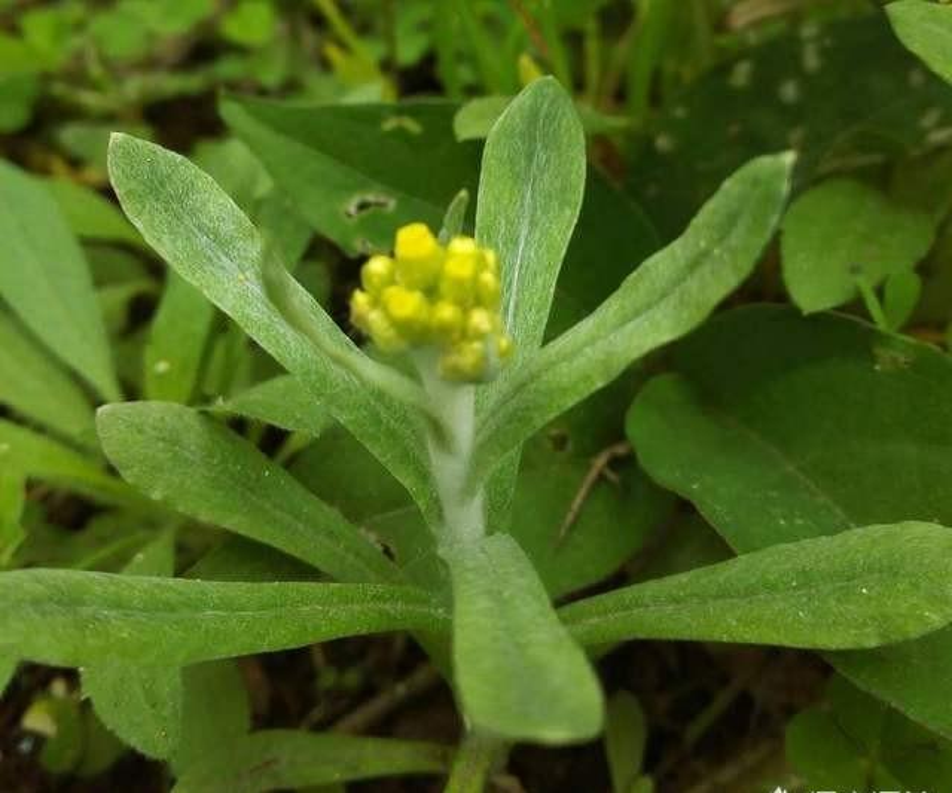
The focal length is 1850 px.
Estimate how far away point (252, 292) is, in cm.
15.0
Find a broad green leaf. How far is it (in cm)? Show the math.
Pixel: (241, 296)
Edges: (113, 139), (432, 508)
Size in the image = sqrt((432 - 113)**2 + (508 - 139)**2) = 488 px
Real size ~ 3.9 cm
Depth = focal length * real size / size in the image = 1850 * 3.9 / 488 = 14.8 cm
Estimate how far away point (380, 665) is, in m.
0.189
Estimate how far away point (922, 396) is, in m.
0.162
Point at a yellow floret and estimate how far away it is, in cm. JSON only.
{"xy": [417, 256], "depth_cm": 13.6}
